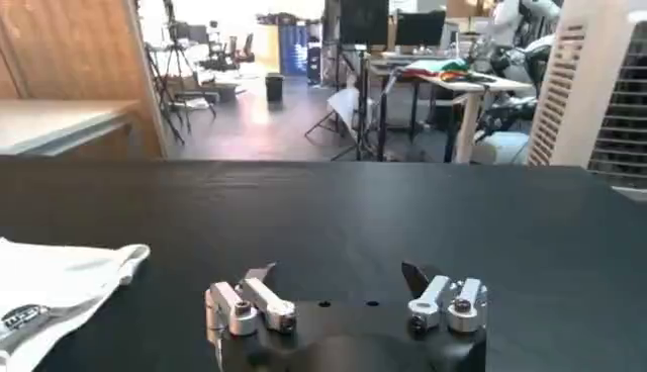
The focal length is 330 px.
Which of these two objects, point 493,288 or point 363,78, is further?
point 363,78

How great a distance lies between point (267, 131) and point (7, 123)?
2.860 meters

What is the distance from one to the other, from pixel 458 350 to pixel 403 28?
4.118m

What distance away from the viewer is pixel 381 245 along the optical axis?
390mm

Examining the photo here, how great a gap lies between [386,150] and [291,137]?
102.6 centimetres

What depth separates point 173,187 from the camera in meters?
0.530

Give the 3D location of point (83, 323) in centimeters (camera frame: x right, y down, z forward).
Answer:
(-21.2, 11.7, 28.4)

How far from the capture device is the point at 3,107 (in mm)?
1071

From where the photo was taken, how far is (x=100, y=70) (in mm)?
1241

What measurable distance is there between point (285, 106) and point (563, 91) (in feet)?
13.453

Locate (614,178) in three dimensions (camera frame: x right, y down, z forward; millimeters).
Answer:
(891, -37, 1004)

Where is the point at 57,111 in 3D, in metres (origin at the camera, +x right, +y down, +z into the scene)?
(-0.840, -0.246, 1.016)

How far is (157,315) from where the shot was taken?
295 mm

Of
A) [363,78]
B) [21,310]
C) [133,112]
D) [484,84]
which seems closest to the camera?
[21,310]

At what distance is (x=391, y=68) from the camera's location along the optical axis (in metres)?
2.312

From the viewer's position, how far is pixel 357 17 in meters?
2.067

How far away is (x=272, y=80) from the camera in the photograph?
5.137m

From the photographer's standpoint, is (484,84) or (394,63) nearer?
(484,84)

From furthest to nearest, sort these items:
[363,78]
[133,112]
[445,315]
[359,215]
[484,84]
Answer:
[363,78], [484,84], [133,112], [359,215], [445,315]

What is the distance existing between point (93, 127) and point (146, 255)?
0.818 metres

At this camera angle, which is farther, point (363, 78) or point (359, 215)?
point (363, 78)

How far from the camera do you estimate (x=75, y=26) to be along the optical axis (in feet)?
3.907

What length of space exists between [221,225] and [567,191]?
0.523 m
